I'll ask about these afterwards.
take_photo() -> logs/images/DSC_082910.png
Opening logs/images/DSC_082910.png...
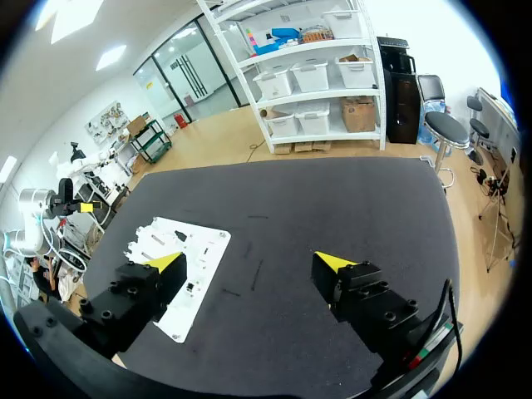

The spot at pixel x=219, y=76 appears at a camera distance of 2.62m.
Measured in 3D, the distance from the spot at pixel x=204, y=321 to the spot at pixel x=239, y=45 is 2.26m.
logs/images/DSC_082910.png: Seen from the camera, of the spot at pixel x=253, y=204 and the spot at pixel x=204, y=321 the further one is the spot at pixel x=253, y=204.
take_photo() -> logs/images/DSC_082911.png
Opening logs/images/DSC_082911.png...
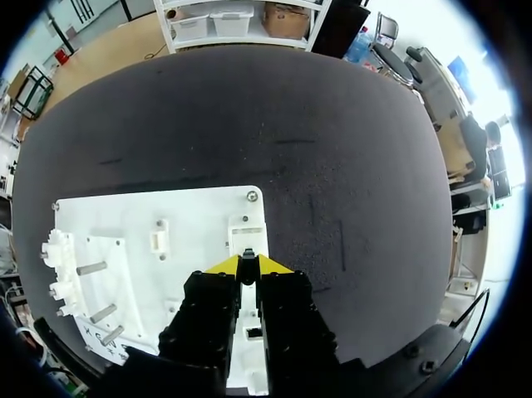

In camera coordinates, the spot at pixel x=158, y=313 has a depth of 0.13m.
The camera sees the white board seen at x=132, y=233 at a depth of 0.14m.
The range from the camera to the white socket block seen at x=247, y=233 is 0.13m.
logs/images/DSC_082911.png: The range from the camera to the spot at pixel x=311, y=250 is 0.16m.
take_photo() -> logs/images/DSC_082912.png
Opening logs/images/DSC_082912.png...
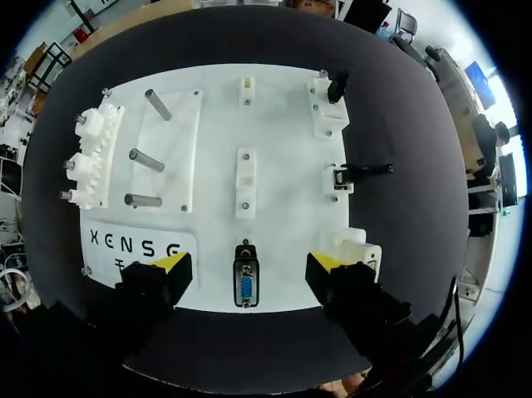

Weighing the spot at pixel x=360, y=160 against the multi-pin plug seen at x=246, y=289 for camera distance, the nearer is the multi-pin plug seen at x=246, y=289.
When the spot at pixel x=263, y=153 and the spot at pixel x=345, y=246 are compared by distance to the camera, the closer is the spot at pixel x=345, y=246.
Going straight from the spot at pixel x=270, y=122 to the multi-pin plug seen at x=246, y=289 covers 0.14m.
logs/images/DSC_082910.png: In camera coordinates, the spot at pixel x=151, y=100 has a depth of 3.16m.
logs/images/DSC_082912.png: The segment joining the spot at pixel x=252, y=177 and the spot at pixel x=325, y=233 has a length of 0.08m.
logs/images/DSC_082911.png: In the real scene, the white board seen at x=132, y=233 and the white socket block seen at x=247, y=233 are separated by 0.11m, point to point.
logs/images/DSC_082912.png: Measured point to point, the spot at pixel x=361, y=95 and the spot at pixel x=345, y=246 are 0.19m apart.
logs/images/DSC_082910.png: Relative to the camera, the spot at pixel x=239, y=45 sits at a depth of 1.45m.
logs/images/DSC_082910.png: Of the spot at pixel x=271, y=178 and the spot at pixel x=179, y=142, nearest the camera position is the spot at pixel x=271, y=178.
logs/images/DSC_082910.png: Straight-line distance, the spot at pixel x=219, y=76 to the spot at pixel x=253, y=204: 3.16m.
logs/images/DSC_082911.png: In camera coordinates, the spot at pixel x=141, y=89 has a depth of 0.17m.
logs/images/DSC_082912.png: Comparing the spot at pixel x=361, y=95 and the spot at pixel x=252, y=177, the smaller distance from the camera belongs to the spot at pixel x=252, y=177.
